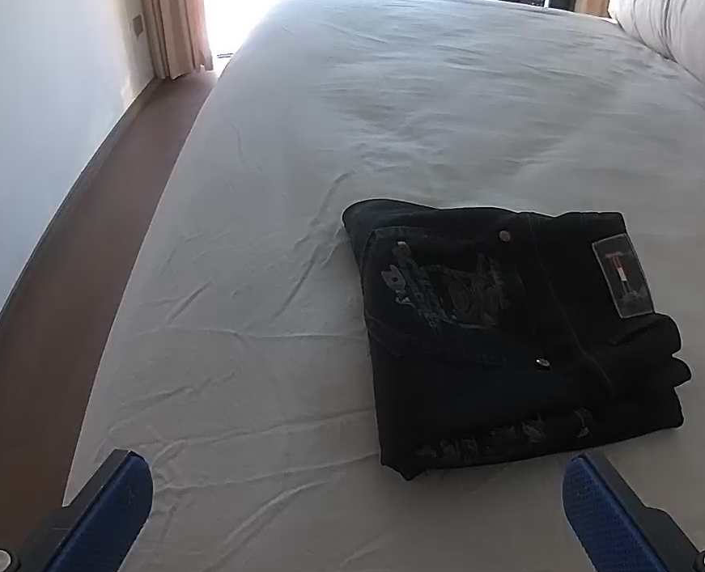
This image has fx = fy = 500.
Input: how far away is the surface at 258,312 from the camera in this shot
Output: It's roughly 38.0cm from the lens.
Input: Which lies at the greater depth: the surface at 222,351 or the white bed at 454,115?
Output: The white bed at 454,115, it's more distant.
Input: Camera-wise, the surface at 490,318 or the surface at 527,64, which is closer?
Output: Pretty sure it's the surface at 490,318.
